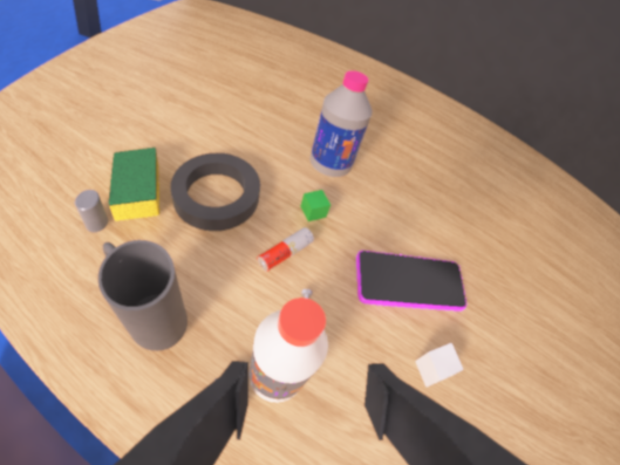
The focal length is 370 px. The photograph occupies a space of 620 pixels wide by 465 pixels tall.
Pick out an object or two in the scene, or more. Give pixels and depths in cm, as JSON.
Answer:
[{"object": "phone", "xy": [409, 281], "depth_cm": 44.7}, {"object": "battery", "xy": [285, 248], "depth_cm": 42.7}, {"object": "bottle", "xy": [288, 349], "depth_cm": 24.2}, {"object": "cylinder", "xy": [92, 211], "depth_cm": 38.2}, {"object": "mug", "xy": [138, 286], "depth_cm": 35.2}, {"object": "block", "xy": [438, 364], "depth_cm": 36.4}]

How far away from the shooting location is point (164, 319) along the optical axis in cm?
30.0

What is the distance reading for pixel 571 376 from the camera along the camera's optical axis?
415mm

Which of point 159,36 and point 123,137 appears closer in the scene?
point 123,137

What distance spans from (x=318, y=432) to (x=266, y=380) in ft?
0.344

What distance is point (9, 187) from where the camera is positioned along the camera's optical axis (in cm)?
42.3

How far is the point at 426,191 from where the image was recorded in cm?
55.8

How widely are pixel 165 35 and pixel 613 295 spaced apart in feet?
3.455

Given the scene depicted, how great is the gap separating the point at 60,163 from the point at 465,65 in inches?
30.33

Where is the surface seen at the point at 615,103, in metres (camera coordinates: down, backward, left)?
(-0.258, -0.540, -0.609)

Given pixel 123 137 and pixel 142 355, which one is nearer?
pixel 142 355

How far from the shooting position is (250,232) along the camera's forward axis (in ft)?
1.495

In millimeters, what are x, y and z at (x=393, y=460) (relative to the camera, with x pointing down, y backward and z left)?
(231, -327, -88)

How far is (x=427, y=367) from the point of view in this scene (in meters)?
0.375

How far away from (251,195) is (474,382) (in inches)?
14.00

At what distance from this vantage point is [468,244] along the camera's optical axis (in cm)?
51.3

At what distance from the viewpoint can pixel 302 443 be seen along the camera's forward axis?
0.325 meters
